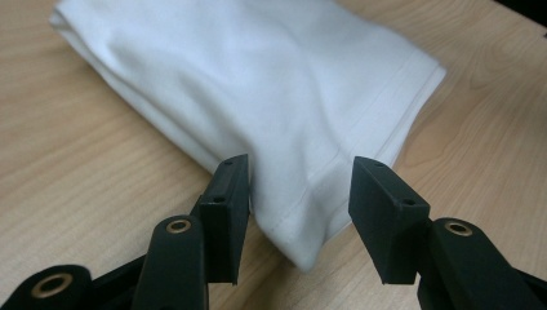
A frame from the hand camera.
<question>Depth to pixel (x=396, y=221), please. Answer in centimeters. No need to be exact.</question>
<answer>I'd say 7 cm.</answer>
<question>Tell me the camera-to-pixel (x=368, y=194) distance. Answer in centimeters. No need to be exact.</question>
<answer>That's 9 cm.</answer>
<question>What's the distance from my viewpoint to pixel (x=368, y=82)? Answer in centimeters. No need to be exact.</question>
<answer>Approximately 17 cm.</answer>
